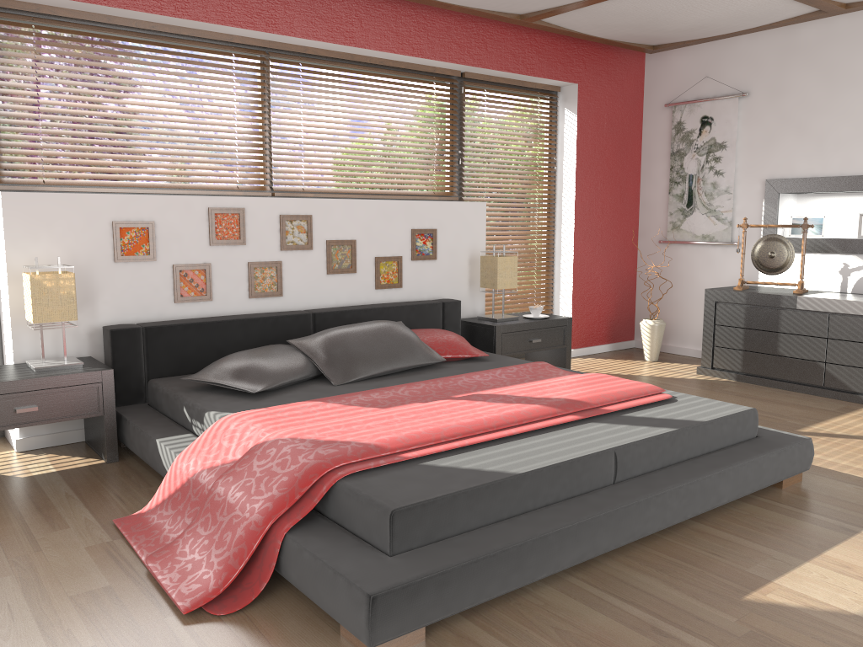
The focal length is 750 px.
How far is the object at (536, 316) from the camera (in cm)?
507.2
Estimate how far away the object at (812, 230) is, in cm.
527.8
